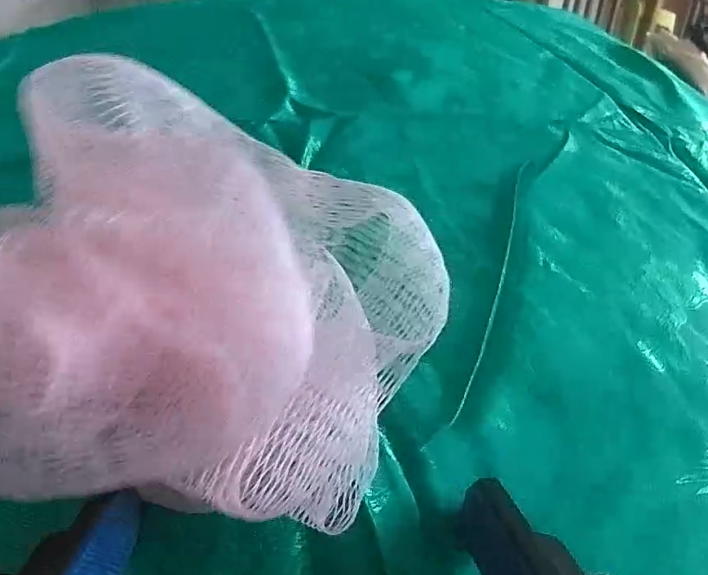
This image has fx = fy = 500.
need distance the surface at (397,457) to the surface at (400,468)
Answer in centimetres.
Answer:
Roughly 0.3 cm.
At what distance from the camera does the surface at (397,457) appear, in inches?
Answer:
Roughly 4.9 in.
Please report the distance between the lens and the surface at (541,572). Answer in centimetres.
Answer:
Roughly 7.4 cm.
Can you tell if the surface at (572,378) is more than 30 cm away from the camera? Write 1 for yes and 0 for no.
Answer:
0
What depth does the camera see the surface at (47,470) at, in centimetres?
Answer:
Roughly 7.3 cm.
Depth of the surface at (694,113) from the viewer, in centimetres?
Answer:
Roughly 33.8 cm.
